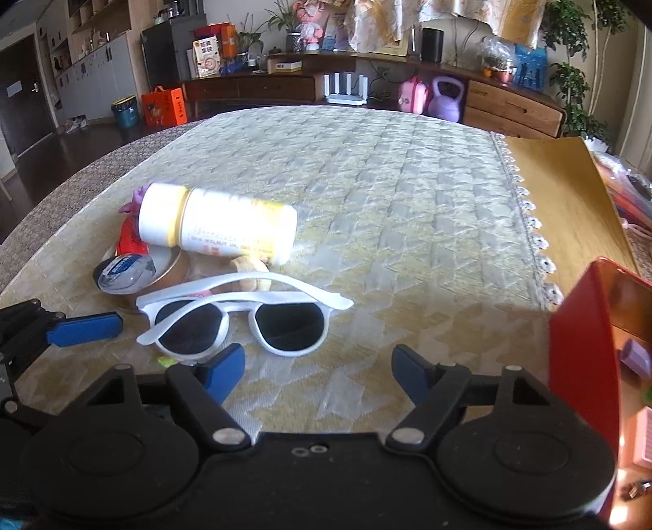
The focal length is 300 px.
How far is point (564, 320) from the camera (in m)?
0.153
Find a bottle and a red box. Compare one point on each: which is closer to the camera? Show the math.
Bottle: at (214, 223), depth ≈ 18.0 cm
Red box: at (164, 107), depth ≈ 185.8 cm
Comparison: 18.0 < 185.8
Answer: bottle
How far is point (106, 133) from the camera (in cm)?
214.4
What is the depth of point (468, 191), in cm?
29.3
